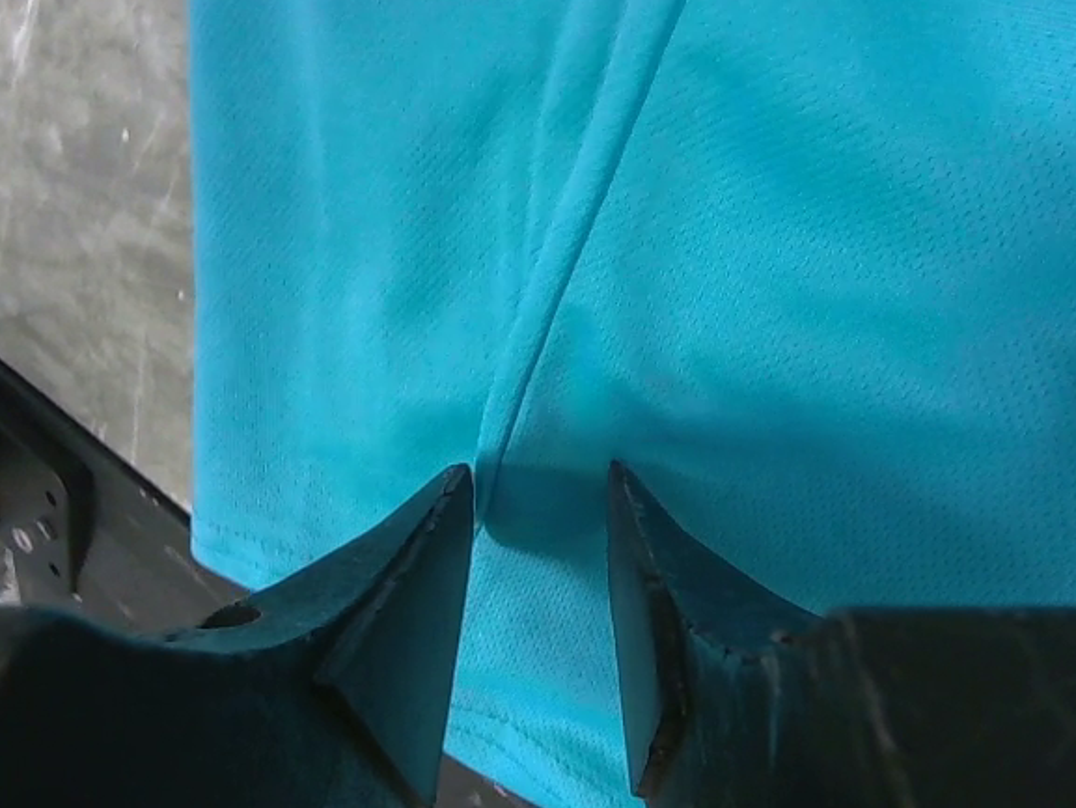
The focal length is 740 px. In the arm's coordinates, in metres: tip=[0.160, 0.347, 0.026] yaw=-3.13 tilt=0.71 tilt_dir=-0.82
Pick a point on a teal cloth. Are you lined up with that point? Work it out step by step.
Teal cloth: at (774, 230)
Spot straight below the gripper: (542, 480)
Gap right in the picture ~ 0.042 m
Gap up in the picture ~ 0.054 m
Picture right, in the arm's axes = (cos(yaw), sin(yaw)) = (cos(-3.13), sin(-3.13)) = (-1.000, -0.012)
Picture up, in the arm's axes = (-sin(yaw), cos(yaw)) = (0.012, -1.000)
Move = gap right * picture right + gap up * picture up = 0.042 * (-1.000, -0.012) + 0.054 * (0.012, -1.000) = (-0.041, -0.055) m
New position = tip + move = (0.160, 0.347) + (-0.041, -0.055) = (0.119, 0.292) m
Length of the move = sqrt((-0.041)**2 + (-0.055)**2) = 0.069 m
Lined up (within 0.02 m)? 0.069 >= 0.02, so no
